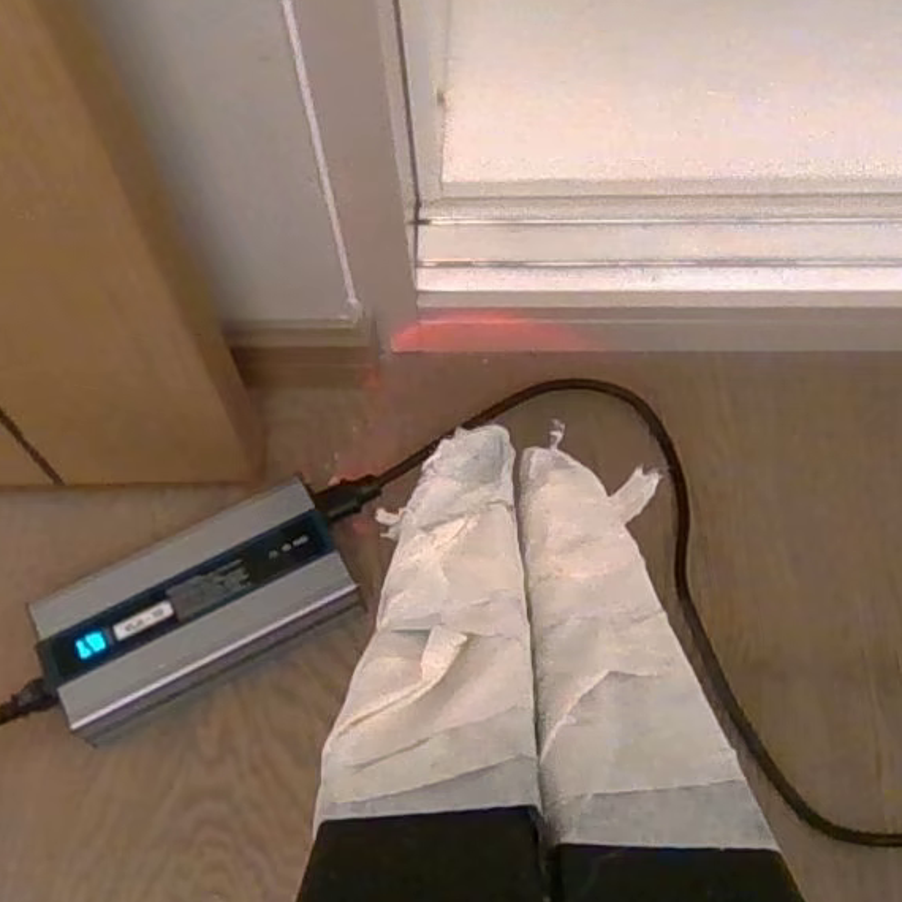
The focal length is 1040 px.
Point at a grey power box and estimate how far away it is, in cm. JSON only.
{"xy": [238, 583], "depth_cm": 70.6}
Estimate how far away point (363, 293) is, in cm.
76.1
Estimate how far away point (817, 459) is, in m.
0.77
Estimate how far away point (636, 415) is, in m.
0.79
